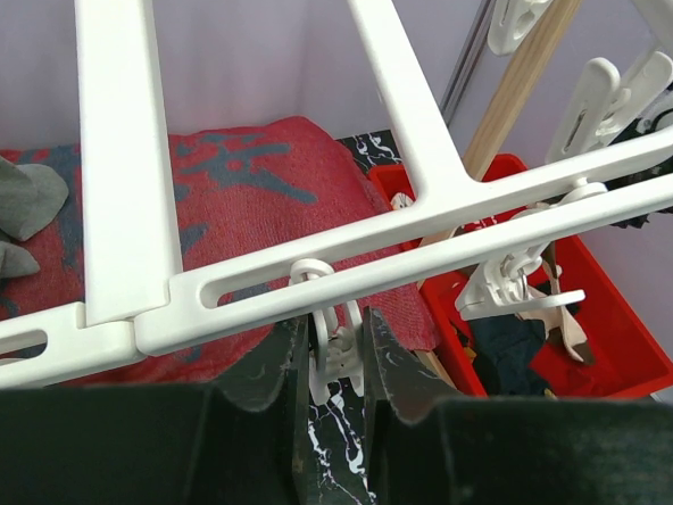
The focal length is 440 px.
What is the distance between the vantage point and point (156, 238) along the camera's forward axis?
0.119 meters

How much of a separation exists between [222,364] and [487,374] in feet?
1.055

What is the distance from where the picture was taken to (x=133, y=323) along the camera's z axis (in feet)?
0.370

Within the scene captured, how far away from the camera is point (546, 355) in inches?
24.21

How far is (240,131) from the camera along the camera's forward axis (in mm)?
630

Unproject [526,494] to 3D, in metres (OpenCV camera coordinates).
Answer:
(0.013, 0.017, 0.030)

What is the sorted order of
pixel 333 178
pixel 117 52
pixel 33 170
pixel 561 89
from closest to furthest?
pixel 117 52 < pixel 33 170 < pixel 333 178 < pixel 561 89

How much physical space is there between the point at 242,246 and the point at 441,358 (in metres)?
0.294

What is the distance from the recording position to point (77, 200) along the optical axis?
46.1cm

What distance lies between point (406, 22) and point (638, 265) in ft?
1.704

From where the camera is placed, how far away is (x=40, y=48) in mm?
507

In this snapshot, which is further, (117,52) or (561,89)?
(561,89)

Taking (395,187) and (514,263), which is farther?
(395,187)

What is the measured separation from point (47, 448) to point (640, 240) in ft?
2.479

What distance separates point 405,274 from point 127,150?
0.087 m

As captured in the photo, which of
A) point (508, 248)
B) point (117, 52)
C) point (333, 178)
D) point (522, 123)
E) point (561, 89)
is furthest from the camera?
point (522, 123)

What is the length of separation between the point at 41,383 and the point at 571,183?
0.146 metres

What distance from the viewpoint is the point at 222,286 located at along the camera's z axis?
0.382 ft

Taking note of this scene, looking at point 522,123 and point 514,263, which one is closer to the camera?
point 514,263

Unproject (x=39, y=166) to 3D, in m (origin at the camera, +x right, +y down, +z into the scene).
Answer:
(-0.304, -0.088, 0.457)

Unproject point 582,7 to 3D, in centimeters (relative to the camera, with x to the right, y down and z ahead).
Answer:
(35.2, -35.0, 62.4)

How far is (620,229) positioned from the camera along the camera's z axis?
651 millimetres

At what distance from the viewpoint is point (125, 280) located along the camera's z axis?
0.376 feet
